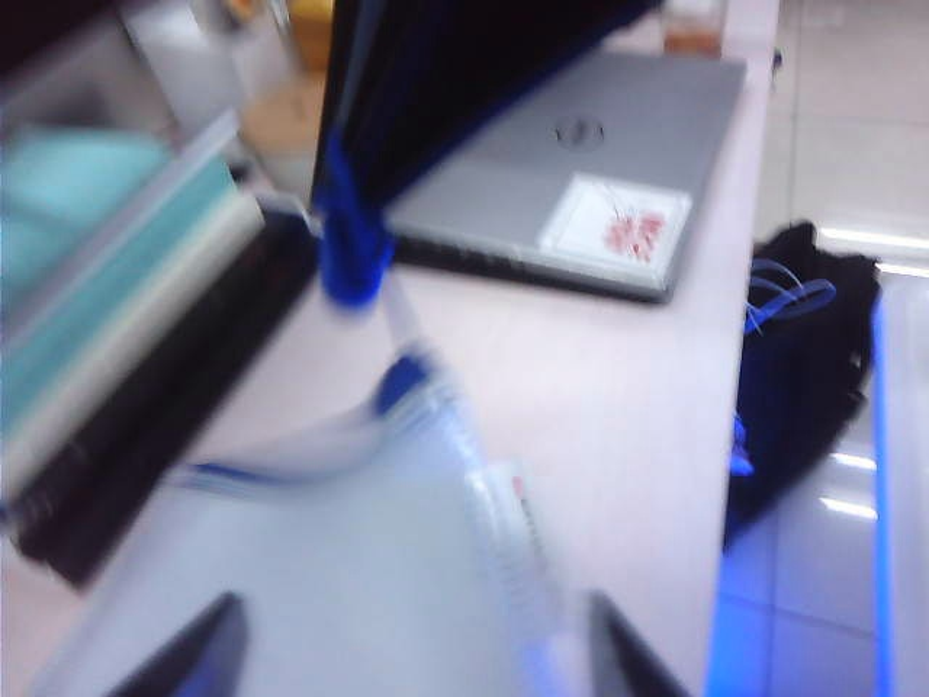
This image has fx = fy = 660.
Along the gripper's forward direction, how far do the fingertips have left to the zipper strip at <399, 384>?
12.0 inches
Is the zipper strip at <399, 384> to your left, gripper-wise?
Yep
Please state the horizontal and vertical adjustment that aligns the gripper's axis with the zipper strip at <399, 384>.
Left by 1.8 inches, then down by 5.9 inches
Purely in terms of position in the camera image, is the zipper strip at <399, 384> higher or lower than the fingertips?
Higher
